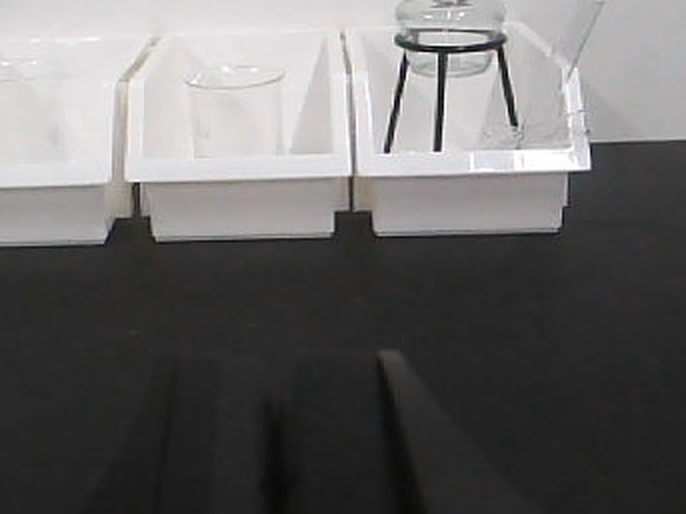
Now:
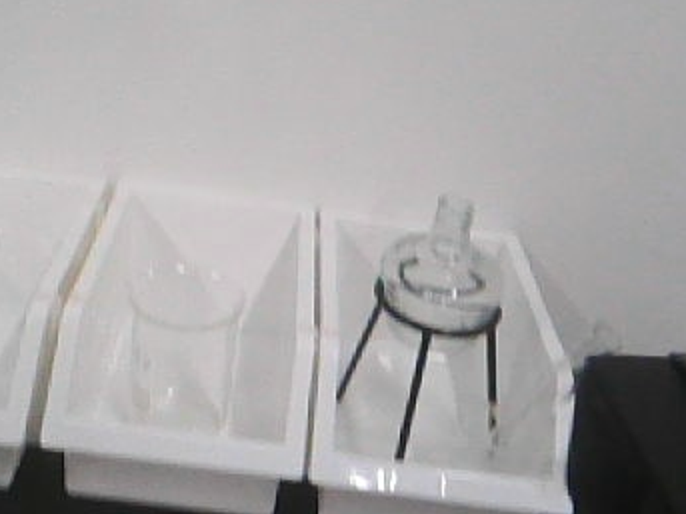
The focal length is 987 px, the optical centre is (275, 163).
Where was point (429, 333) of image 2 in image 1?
[444, 52]
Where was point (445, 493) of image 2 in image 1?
[477, 166]
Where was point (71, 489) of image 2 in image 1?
[157, 234]
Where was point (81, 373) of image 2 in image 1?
[151, 127]
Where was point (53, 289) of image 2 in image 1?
[118, 72]
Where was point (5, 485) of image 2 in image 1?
[100, 239]
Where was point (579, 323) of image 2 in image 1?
[592, 97]
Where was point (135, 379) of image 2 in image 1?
[199, 146]
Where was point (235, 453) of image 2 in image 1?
[291, 164]
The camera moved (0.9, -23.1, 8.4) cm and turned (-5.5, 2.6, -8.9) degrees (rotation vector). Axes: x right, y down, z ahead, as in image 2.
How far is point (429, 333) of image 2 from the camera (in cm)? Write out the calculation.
In image 1: (444, 52)
Lens distortion: small
Without the rotation = (444, 52) rotated by (5.5, -2.6, 8.9) degrees = (423, -19)
Parallax in y = -19 − 333 = -352 px
Pixels from centre = -19 − 163 = -182 px
Depth = (focal length × move down − pixels from centre × move ahead) ÷ parallax = (987 × (-23.1) − (-182) × 8.4) ÷ (-352) = (-22799.7 − (-1528.8)) ÷ (-352) = -21270.9 ÷ (-352) = 60.4 cm
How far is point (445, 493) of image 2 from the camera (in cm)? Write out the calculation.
In image 1: (477, 166)
Lens distortion: small
Without the rotation = (477, 166) rotated by (5.5, -2.6, 8.9) degrees = (436, 99)
Parallax in y = 99 − 493 = -394 px
Pixels from centre = 99 − 163 = -64 px
Depth = (focal length × move down − pixels from centre × move ahead) ÷ parallax = (987 × (-23.1) − (-64) × 8.4) ÷ (-394) = (-22799.7 − (-537.6)) ÷ (-394) = -22262.1 ÷ (-394) = 56.5 cm
